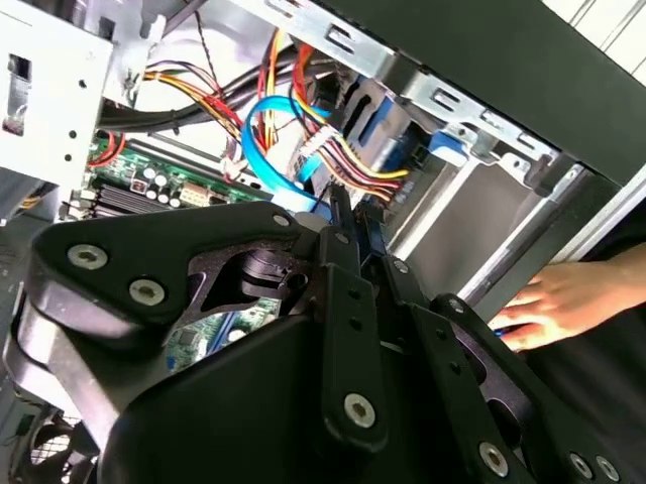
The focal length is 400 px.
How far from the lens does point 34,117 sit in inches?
5.60

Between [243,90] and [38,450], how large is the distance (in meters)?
0.331

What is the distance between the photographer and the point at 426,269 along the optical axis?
29.3 centimetres

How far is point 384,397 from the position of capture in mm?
69

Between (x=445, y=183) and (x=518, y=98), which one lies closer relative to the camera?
(x=518, y=98)

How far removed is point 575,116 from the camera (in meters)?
0.164

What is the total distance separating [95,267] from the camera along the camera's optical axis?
0.068m

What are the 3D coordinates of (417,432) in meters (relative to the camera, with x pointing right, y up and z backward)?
(0.018, -0.036, -0.074)

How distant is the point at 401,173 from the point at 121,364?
0.474 ft

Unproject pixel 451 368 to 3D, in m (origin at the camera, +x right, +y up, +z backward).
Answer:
(0.028, -0.028, -0.086)

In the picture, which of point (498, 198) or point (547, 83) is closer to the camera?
point (547, 83)

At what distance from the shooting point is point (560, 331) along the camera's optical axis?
450 mm

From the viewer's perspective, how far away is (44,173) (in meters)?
0.154

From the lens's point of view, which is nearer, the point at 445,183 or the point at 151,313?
the point at 151,313

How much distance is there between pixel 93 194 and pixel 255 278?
0.806 ft

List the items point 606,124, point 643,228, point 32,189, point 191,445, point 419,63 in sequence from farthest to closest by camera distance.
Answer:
point 643,228, point 32,189, point 606,124, point 419,63, point 191,445

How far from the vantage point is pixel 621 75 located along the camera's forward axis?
15.7 cm

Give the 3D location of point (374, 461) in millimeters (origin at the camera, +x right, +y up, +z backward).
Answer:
(9, -36, -64)

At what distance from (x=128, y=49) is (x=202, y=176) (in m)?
0.117

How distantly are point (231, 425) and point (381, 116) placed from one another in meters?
0.182

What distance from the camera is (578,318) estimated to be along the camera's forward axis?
0.451 meters

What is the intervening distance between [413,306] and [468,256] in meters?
0.163

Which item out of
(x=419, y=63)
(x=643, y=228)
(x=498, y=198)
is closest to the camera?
(x=419, y=63)
